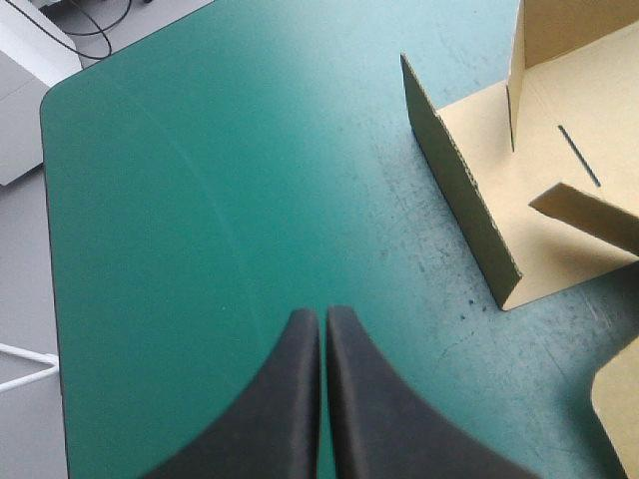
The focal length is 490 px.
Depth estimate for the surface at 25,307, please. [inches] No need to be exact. 56 in
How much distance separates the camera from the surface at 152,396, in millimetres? 427 mm
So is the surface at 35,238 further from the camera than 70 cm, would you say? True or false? True
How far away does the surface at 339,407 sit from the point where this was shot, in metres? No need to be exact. 0.08 m
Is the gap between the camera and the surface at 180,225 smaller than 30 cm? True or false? False
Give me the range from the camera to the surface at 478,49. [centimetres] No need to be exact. 44 cm
